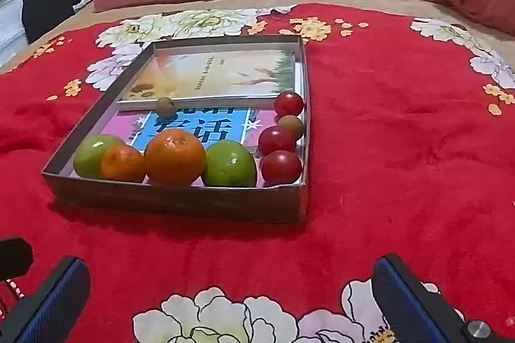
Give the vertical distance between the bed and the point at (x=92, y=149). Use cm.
about 4.4 centimeters

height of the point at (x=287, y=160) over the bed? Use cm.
about 2.3 centimeters

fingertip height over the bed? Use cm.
about 8.9 centimeters

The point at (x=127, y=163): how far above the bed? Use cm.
about 4.3 centimeters

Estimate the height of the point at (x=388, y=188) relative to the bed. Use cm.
about 0.0 centimeters

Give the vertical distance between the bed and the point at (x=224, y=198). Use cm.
about 2.3 centimeters

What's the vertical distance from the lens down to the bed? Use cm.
about 20.1 centimeters

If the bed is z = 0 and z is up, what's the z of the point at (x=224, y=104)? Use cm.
about 0.0 centimeters

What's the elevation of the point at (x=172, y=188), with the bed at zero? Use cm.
about 3.3 centimeters

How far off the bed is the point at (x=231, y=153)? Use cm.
about 3.9 centimeters

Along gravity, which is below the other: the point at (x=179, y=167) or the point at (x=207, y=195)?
the point at (x=207, y=195)

